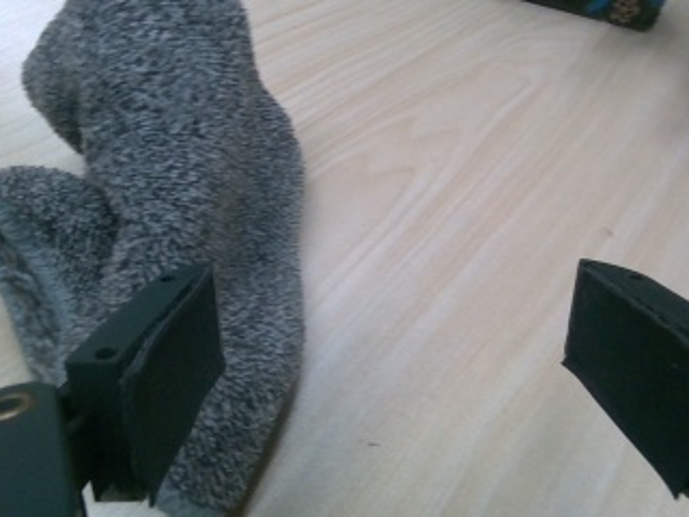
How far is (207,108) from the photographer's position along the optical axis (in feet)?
0.453

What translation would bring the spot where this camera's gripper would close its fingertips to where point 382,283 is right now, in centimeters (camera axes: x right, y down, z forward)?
(0.4, 0.2, 7.1)

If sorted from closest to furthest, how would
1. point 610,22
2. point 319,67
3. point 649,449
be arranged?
1. point 649,449
2. point 319,67
3. point 610,22

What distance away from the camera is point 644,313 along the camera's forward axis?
75 mm

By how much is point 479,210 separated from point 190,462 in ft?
0.515

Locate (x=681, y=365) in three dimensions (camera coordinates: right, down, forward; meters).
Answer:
(0.049, 0.016, 0.067)

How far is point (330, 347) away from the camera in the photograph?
167 mm

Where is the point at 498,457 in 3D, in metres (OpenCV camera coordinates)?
(0.051, 0.066, 0.152)

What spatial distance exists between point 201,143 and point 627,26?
0.339 metres

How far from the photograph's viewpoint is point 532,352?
0.575 ft

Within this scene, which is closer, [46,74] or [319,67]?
[46,74]

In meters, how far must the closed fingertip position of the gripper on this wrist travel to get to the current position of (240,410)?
0.051

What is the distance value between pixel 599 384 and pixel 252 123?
0.137m

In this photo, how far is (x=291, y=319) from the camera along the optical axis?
0.482ft

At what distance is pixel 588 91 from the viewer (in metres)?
0.277

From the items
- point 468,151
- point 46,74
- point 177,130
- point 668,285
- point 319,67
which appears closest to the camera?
point 177,130

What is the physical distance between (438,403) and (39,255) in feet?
0.442

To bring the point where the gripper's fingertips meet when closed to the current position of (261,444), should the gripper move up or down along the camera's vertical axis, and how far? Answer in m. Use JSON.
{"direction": "down", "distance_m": 0.045}

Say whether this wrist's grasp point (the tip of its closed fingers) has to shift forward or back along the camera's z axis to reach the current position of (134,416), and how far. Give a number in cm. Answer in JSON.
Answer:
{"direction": "back", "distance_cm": 4.9}

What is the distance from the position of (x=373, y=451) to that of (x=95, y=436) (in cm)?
10.2

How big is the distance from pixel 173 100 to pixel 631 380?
0.421 feet

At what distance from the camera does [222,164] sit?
138 mm

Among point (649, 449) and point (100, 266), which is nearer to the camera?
point (649, 449)

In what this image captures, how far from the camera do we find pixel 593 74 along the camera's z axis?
28.9cm

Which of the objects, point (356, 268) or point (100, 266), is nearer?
point (100, 266)

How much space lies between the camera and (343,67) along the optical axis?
0.261 meters

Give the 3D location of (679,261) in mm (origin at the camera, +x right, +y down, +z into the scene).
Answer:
(152, 1, 209)
